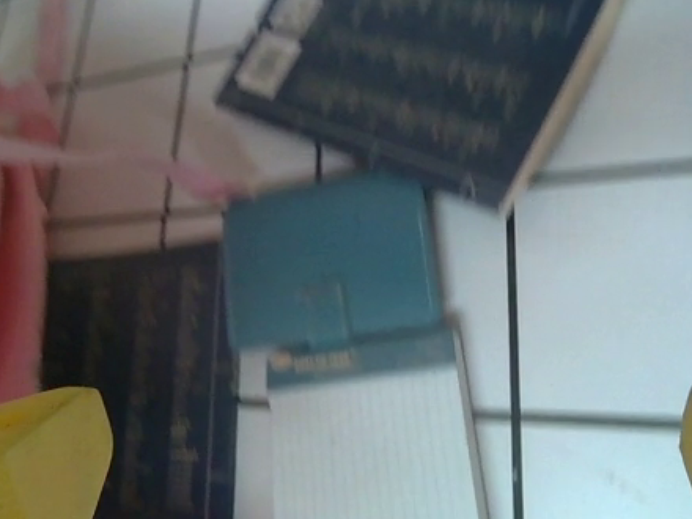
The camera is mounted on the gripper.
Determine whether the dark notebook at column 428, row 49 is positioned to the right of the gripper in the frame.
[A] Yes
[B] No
[A] Yes
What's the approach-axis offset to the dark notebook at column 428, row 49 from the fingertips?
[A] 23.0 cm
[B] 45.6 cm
[A] 23.0 cm
